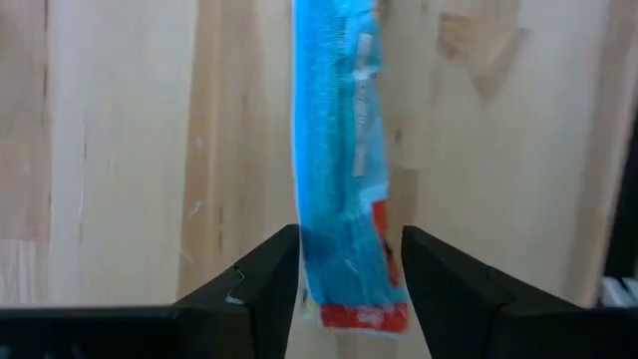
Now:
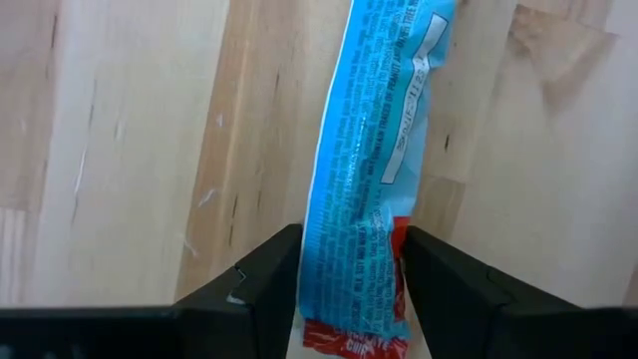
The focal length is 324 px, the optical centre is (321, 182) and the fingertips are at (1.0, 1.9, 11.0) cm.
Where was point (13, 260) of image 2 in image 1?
[29, 283]
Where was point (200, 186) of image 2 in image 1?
[189, 201]
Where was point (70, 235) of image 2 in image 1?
[77, 255]
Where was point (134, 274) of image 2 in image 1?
[138, 282]
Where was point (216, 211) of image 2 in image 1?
[205, 221]
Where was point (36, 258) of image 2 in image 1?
[49, 278]
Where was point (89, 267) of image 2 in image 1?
[98, 280]
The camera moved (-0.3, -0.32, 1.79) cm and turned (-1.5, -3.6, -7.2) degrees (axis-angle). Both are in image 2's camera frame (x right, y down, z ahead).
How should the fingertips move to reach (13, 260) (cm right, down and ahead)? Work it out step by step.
Same point in image 1: (29, 283)
Lens distortion: small
Without the rotation = (29, 283) rotated by (1.5, 3.6, 7.2) degrees = (57, 235)
Disparity in x = 57 - 13 = 44 px
Pixels from centre = 57 - 321 = -264 px
Depth = (focal length * move right - pixels from centre * move ahead) / disparity = (324 * (-0.3) - (-264) * 1.79) / 44 = (-97.2 - (-472.56)) / 44 = 375.36 / 44 = 8.5 cm
Right of the camera = (x - centre x) * depth / focal length = (13 - 321) * 8.5 / 324 = -8.1 cm
Down from the camera = (y - centre y) * depth / focal length = (260 - 182) * 8.5 / 324 = 2.0 cm
Offset = (right, down, depth) - fingertips = (-8.1, 2.0, 8.5) - (1.0, 1.9, 11.0) = (-9.1, 0.1, -2.5) cm
Would closing now pinch that exact spot? no
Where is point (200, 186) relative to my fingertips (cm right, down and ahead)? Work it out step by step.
Same point in image 1: (189, 201)
Lens distortion: small, but there's too little parallax to triangulate reliably
Depth by eye ~ 9.1 cm
Right of the camera = (x - centre x) * depth / focal length = (200 - 321) * 9.1 / 324 = -3.4 cm
Down from the camera = (y - centre y) * depth / focal length = (186 - 182) * 9.1 / 324 = 0.1 cm
Offset = (right, down, depth) - fingertips = (-3.4, 0.1, 9.1) - (1.0, 1.9, 11.0) = (-4.4, -1.8, -1.9) cm
Would closing now pinch that exact spot? no
